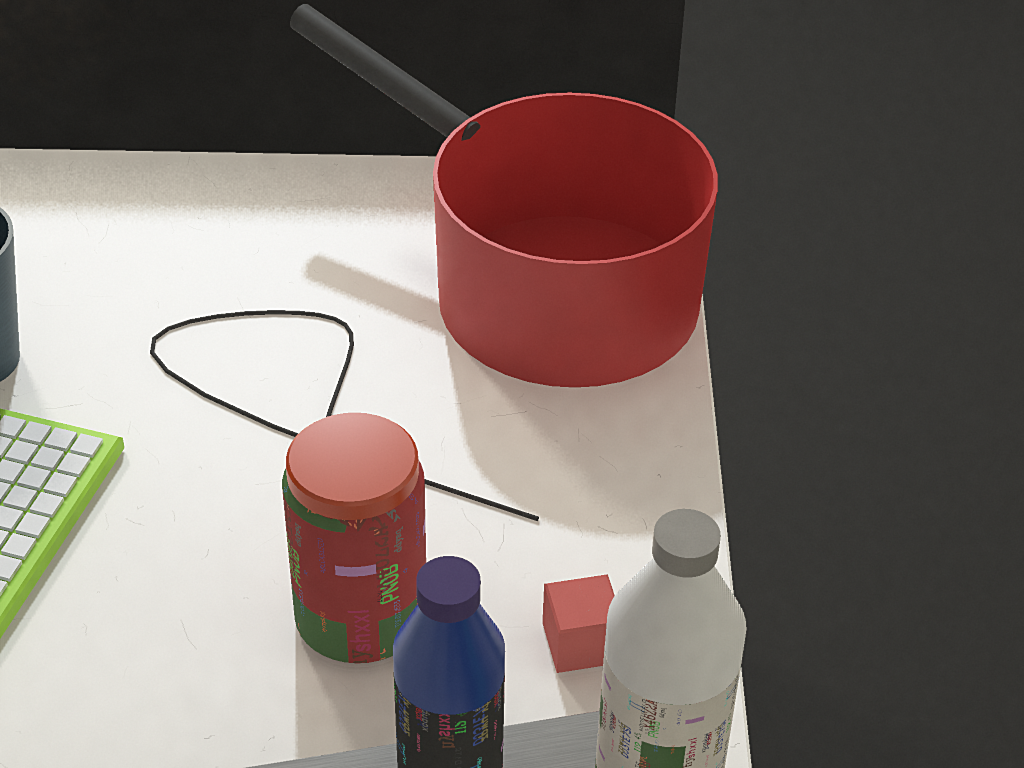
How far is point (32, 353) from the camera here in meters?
1.346

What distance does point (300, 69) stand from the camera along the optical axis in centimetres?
174.5

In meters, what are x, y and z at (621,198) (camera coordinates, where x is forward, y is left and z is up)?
(1.444, -0.084, 0.142)

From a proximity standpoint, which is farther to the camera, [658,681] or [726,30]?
[726,30]

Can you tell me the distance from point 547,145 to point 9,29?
1.924ft

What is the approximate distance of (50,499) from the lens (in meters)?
1.219

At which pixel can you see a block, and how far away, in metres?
(577,621), 1.122 metres

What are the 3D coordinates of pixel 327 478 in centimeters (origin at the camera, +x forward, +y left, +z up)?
(106.3, 10.4, -5.3)

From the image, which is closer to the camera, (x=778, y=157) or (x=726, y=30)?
(x=778, y=157)

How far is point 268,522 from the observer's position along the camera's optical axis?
1.231 m

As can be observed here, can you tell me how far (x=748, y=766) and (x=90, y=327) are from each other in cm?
58.3

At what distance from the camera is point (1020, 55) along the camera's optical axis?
3.154 metres

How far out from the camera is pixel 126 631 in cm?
116.2

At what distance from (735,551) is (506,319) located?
43.04 inches

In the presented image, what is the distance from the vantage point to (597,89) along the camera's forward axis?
1758 mm

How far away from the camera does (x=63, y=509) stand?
3.992 ft

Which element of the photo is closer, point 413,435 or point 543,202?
point 413,435

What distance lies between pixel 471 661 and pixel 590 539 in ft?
1.136
